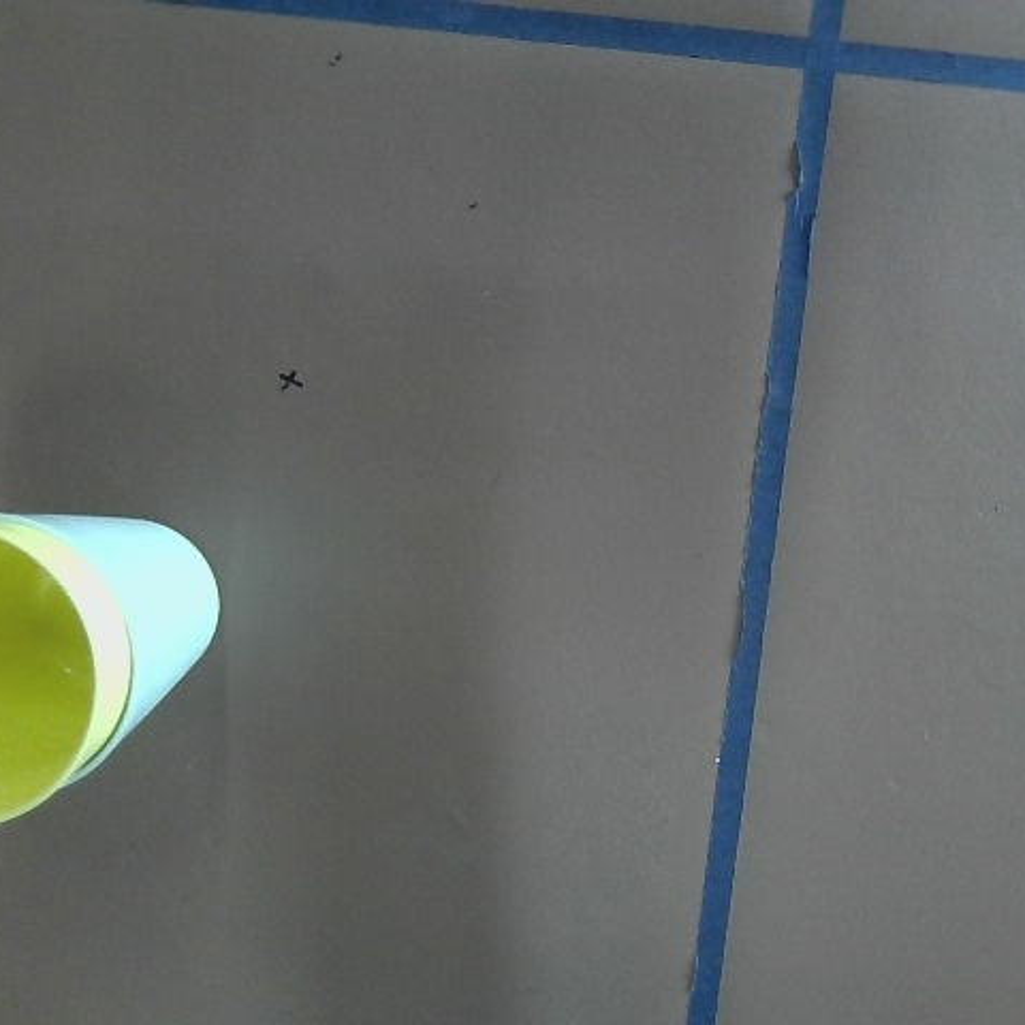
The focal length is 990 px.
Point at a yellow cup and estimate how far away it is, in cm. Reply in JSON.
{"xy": [24, 641], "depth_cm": 31.9}
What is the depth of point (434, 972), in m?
0.353
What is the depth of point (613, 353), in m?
0.332
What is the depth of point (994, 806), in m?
0.346
